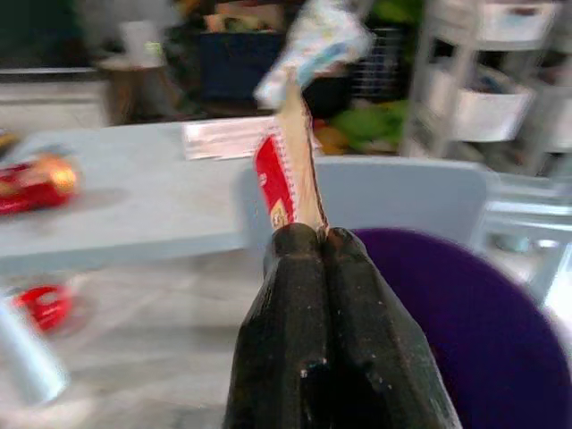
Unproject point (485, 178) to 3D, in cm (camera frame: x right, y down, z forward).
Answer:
(28.6, -5.2, 52.3)

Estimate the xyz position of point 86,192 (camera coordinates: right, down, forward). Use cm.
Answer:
(-41.5, -4.5, 74.2)

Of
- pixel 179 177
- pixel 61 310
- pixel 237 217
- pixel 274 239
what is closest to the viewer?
pixel 274 239

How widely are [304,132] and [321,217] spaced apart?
0.027 meters

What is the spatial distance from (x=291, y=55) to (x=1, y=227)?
93.0cm

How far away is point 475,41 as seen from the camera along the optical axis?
1.061 m

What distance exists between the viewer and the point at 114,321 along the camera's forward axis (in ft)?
3.287

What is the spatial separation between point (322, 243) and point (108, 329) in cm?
106.2

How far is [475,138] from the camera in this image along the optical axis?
3.876 feet

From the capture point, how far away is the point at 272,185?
0.148 meters

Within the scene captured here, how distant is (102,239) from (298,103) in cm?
61.6

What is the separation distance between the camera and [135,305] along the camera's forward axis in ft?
3.429

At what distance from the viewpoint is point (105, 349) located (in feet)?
3.075

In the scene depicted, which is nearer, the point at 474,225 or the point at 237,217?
the point at 474,225

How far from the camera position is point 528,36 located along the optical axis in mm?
1054

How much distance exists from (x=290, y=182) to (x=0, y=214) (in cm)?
72.0

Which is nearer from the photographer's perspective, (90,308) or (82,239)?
(82,239)

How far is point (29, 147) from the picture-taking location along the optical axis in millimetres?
867

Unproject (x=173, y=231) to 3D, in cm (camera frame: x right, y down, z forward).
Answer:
(-20.5, 3.0, 65.0)

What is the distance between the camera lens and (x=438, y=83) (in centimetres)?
128.0

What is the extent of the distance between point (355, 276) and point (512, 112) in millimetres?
1315

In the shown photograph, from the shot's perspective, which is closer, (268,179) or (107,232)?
(268,179)

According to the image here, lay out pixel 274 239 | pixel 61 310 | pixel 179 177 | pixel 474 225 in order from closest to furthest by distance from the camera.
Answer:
pixel 274 239 < pixel 474 225 < pixel 179 177 < pixel 61 310
